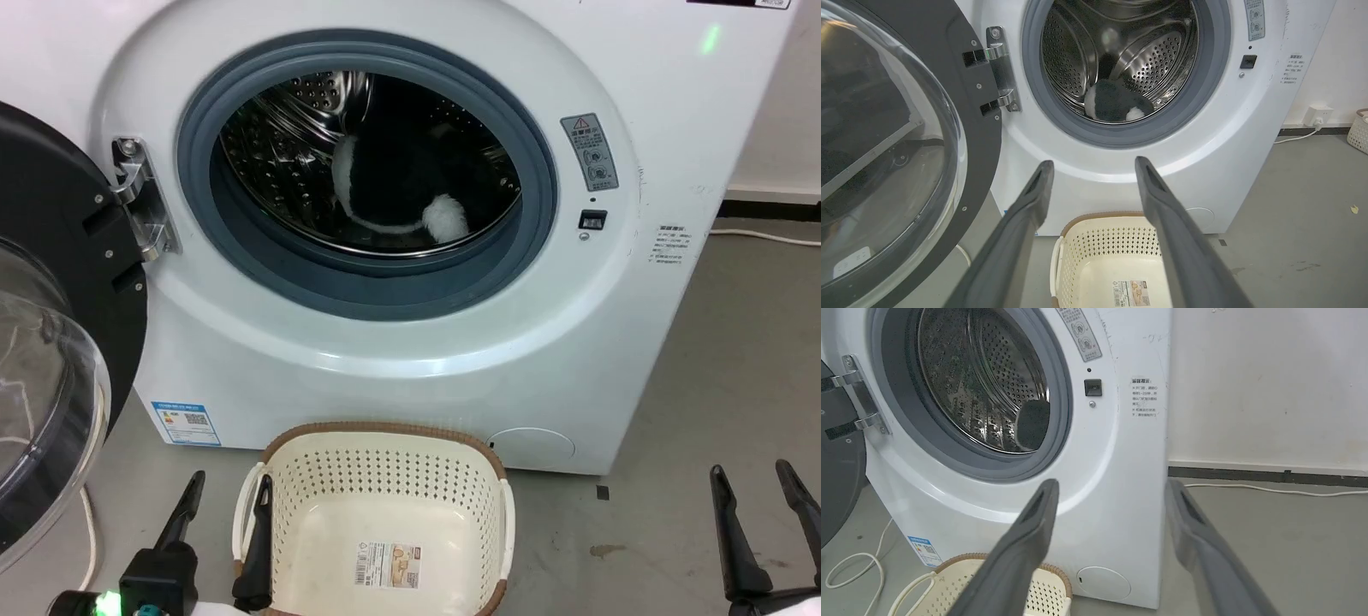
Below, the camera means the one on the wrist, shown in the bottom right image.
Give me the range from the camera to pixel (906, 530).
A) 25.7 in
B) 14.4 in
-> A
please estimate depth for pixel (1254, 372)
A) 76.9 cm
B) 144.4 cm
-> A
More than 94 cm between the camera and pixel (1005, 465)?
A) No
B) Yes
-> A
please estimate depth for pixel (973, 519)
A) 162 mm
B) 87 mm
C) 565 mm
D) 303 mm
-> C
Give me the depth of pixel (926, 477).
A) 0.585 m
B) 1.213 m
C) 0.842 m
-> A
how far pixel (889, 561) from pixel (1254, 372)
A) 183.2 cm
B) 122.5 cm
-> B
